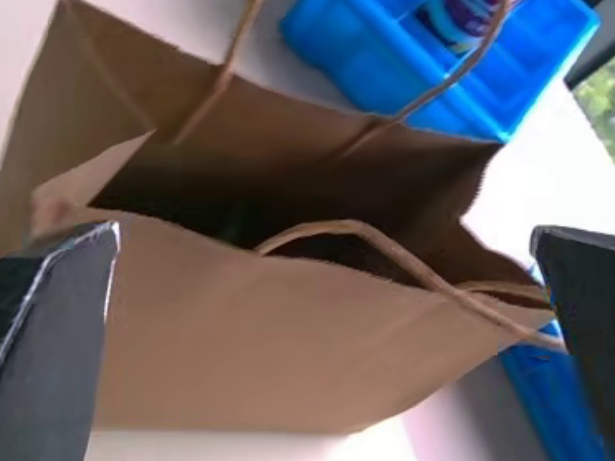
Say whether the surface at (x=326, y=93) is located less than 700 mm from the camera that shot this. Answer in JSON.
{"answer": true}

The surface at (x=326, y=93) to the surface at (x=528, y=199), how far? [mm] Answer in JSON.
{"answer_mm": 204}

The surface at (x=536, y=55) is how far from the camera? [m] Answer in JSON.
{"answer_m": 0.647}

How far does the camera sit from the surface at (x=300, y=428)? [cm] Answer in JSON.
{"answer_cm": 33.4}

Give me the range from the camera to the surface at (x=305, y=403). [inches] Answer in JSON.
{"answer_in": 12.0}

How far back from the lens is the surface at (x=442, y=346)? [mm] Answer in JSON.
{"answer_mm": 283}

